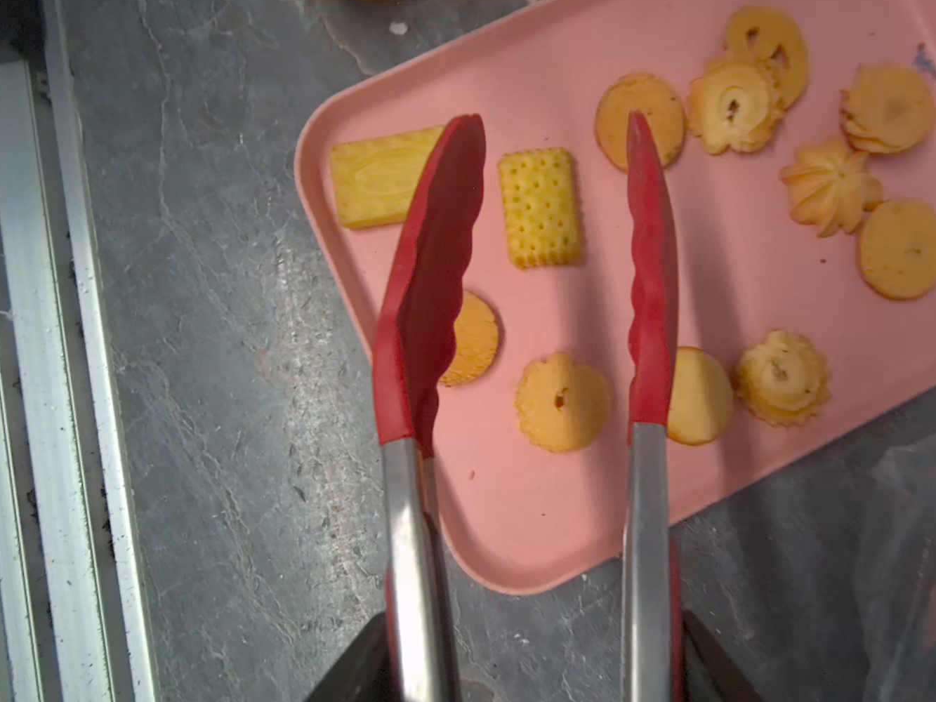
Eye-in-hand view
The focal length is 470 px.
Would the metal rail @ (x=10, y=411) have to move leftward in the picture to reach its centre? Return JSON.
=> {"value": "no"}
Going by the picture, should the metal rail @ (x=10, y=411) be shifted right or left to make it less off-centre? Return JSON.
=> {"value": "right"}
